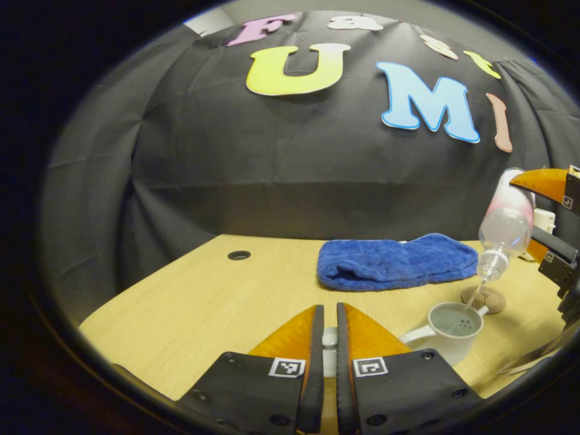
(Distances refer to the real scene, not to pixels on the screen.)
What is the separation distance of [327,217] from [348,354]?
0.498 m

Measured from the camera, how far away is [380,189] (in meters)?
0.500

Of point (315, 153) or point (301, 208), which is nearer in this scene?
point (315, 153)

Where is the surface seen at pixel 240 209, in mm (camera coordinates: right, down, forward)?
(-157, -27, 598)

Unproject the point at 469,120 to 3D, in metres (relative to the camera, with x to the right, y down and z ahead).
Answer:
(0.592, -0.406, 0.364)

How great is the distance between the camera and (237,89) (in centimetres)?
49.1

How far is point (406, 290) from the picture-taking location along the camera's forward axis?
27.2cm

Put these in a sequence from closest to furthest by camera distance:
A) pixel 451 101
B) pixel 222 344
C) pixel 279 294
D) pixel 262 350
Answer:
1. pixel 262 350
2. pixel 222 344
3. pixel 279 294
4. pixel 451 101

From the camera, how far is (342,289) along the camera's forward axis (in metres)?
0.301

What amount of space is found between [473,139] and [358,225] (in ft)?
1.804

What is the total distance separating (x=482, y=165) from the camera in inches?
15.31

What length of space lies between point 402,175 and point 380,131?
0.163 meters

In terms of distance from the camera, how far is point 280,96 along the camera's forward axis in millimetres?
488

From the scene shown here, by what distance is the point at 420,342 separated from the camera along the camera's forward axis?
0.108 meters

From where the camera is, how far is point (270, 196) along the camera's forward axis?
56.9 cm

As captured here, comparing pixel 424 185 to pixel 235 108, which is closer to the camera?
pixel 424 185

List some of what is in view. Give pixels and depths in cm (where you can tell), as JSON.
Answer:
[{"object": "lidless white teapot", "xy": [451, 329]}, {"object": "round cork coaster", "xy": [484, 298], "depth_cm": 16.8}, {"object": "small white teapot lid", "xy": [328, 339], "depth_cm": 8.4}, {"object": "bottle", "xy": [502, 226]}, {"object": "wooden table", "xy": [206, 302], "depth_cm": 26.7}, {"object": "folded blue towel", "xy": [394, 263], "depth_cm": 31.8}]

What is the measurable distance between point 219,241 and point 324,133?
48.7 centimetres
